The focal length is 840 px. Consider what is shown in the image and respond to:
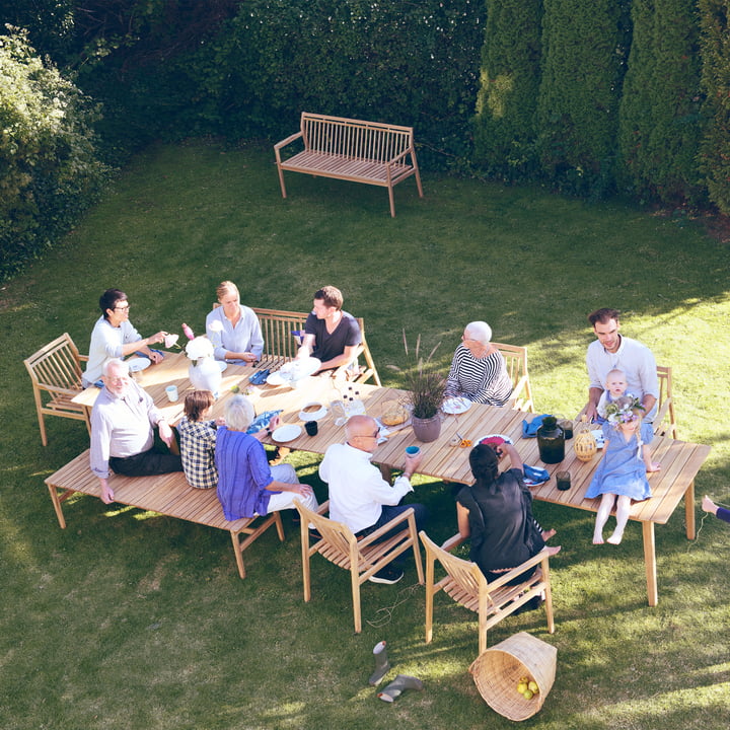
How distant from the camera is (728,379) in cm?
863

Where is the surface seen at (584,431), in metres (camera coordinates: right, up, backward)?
(1.71, -0.52, -6.54)

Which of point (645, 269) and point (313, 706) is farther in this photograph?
point (645, 269)

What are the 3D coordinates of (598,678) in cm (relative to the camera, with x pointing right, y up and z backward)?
(160, -214, -574)

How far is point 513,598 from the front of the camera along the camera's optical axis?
5805 millimetres

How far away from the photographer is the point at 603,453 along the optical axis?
643 cm

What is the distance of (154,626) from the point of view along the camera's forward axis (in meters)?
6.58

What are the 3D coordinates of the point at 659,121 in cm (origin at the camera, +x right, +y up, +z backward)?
(403, 333, -1149)

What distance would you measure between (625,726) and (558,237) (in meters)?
7.63

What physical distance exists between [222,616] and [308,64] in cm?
1071

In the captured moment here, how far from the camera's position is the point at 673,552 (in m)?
6.66

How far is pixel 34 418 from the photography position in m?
9.25

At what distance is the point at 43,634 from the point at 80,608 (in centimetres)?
33

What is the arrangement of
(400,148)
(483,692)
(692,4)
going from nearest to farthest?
(483,692)
(692,4)
(400,148)

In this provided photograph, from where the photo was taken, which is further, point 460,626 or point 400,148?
point 400,148

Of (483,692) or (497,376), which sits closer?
(483,692)

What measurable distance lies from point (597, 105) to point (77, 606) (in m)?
9.66

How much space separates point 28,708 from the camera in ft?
19.7

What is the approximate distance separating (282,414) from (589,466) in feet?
8.73

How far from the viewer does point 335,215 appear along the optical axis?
1301 cm

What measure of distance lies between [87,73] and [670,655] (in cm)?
1388

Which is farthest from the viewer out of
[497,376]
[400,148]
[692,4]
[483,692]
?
[400,148]

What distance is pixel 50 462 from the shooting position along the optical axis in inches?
337
